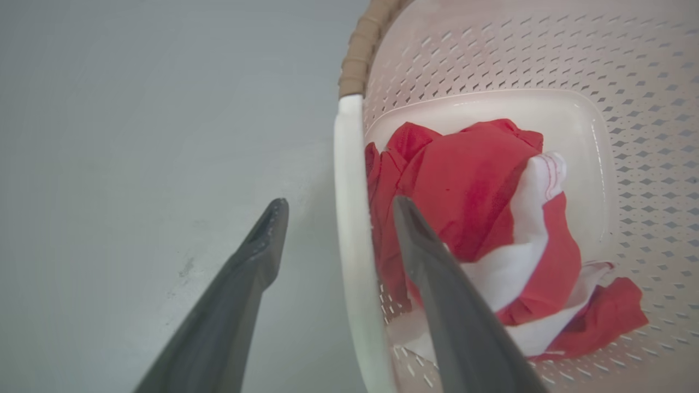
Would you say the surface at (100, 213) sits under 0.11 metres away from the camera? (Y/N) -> N
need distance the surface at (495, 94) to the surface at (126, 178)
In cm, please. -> 37.4
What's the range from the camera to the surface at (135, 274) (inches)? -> 10.2
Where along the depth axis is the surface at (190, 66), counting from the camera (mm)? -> 278
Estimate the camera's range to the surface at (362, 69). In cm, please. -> 10.4
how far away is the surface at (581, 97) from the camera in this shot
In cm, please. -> 25.3
